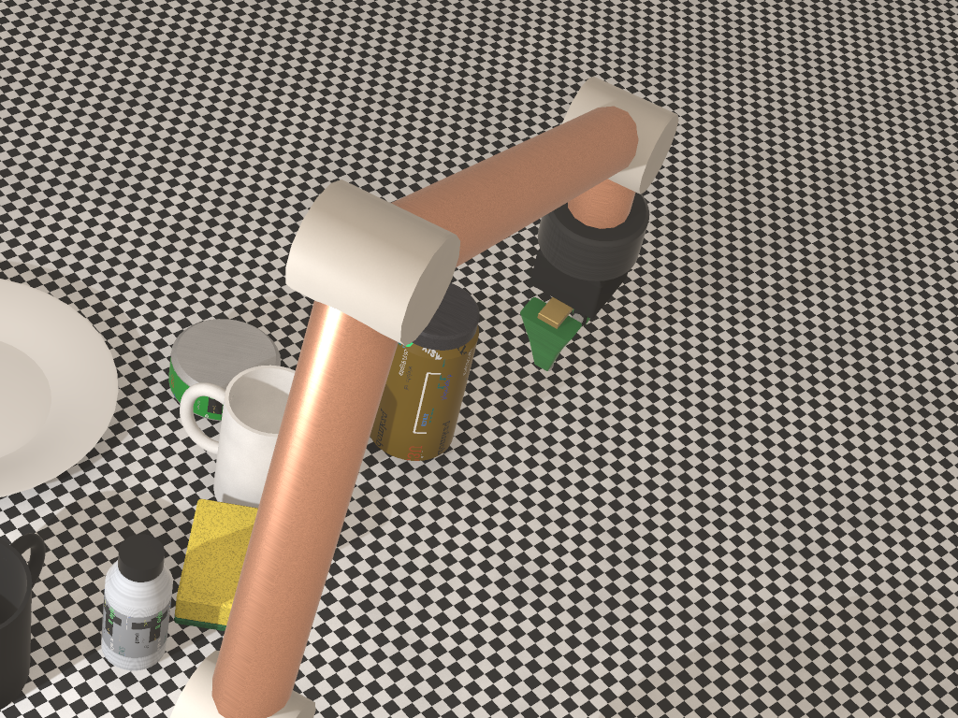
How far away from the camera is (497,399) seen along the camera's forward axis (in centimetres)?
156.2

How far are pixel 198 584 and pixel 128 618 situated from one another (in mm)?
76

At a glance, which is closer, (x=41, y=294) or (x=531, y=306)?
(x=531, y=306)

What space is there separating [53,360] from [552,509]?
40.4 centimetres

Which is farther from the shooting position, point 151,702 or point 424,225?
point 151,702

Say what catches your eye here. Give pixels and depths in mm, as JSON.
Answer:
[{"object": "bottle", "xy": [137, 605], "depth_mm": 1269}, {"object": "mug", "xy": [20, 623], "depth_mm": 1234}]

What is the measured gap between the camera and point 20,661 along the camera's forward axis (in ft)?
4.150

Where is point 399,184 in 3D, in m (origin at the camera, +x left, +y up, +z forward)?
(0.071, 0.156, 1.727)

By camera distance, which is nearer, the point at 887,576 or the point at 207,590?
the point at 207,590

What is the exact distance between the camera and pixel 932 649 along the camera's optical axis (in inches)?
57.48

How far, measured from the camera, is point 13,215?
5.284ft

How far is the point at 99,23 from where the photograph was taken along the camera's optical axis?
1.812 meters

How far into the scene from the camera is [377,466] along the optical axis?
58.62 inches

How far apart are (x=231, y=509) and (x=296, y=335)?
0.222m

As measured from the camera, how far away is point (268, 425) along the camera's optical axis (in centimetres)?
145.0

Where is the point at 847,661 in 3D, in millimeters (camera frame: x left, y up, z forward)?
(-275, -226, 1437)

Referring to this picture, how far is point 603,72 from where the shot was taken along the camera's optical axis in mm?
1901

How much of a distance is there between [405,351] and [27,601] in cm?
33.7
